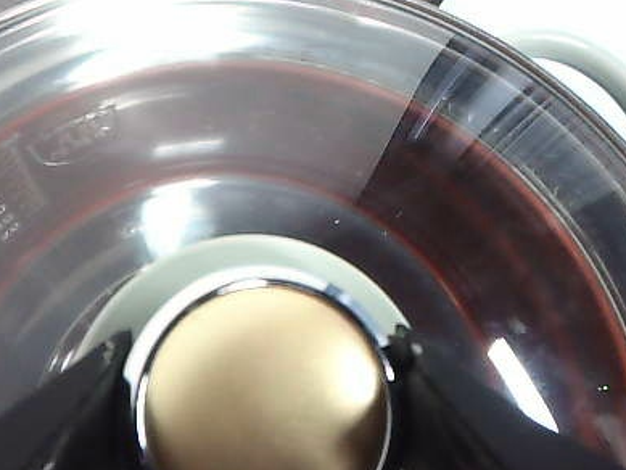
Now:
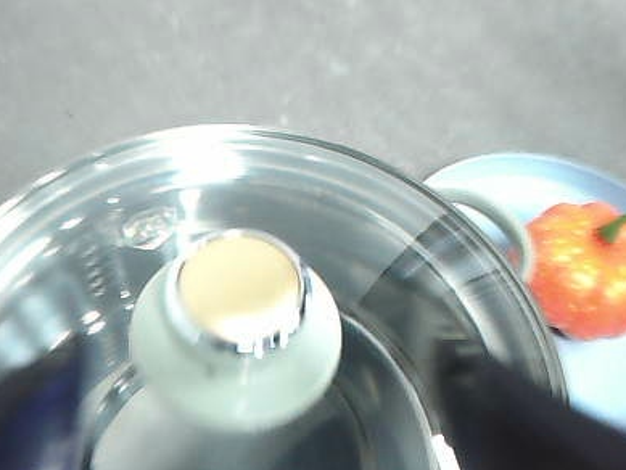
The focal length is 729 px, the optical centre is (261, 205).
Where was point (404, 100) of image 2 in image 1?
out of view
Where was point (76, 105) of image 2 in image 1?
out of view
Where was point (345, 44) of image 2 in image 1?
out of view
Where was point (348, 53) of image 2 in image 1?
out of view
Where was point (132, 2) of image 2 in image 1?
out of view
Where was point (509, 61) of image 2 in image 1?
out of view
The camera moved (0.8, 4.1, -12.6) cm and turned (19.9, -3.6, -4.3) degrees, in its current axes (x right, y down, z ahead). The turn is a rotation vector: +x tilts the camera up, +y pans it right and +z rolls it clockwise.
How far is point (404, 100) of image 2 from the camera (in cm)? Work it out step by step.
Match in image 1: out of view, so can't triangulate
Depth by eye ≈ 55.4 cm
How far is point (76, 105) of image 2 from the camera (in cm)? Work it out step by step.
Match in image 1: out of view, so can't triangulate
Depth by eye ≈ 53.2 cm
